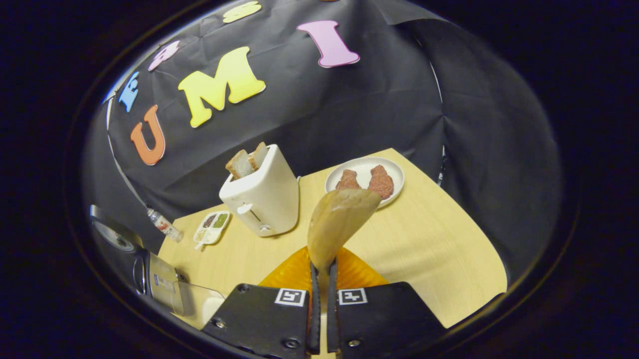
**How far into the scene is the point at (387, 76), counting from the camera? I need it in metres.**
approximately 0.477 m

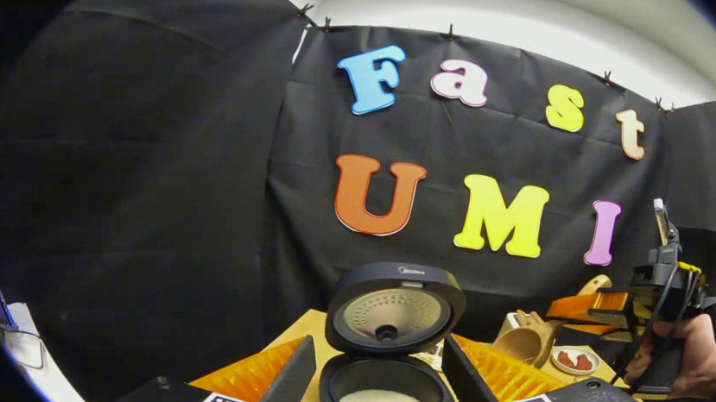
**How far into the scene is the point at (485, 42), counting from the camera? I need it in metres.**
approximately 0.908 m

